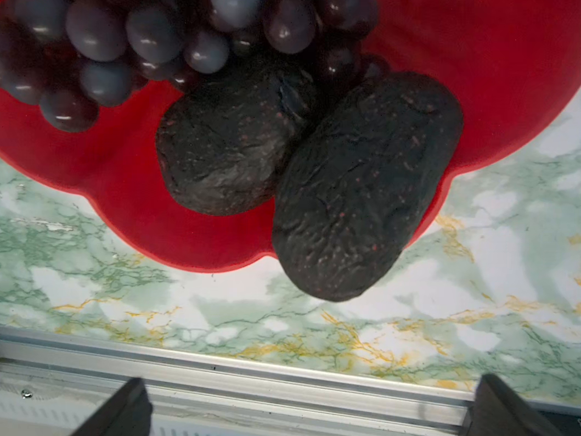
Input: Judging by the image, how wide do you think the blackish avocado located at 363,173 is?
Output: 4.9 cm
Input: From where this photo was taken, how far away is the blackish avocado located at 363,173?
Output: 12.0 cm
